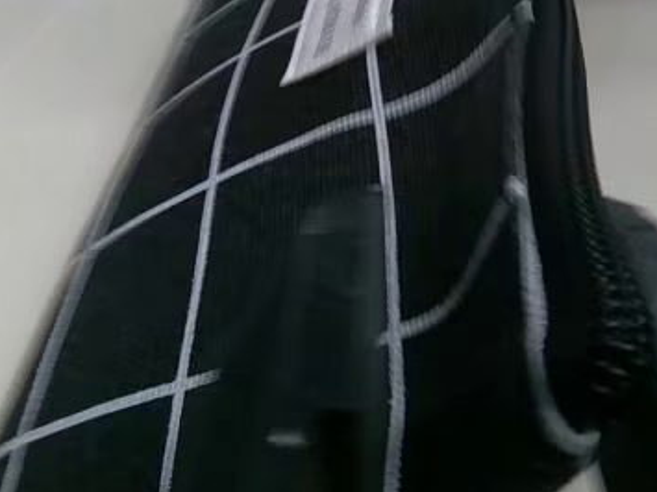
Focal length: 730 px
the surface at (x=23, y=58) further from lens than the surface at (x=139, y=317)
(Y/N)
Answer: Y.
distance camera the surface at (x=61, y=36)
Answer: 292 mm.
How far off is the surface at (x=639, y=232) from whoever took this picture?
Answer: 77 mm.
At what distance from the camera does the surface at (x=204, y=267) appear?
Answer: 143 mm.
